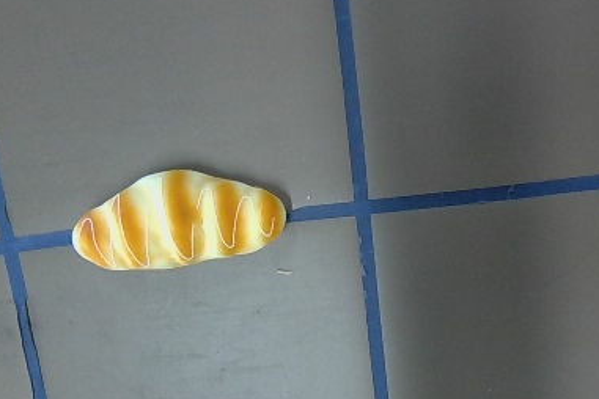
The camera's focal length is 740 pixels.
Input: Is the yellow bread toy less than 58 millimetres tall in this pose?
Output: Yes.
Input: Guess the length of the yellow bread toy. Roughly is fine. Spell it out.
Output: One hundred thirty millimetres.
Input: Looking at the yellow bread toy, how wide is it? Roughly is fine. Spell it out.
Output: Sixty millimetres.
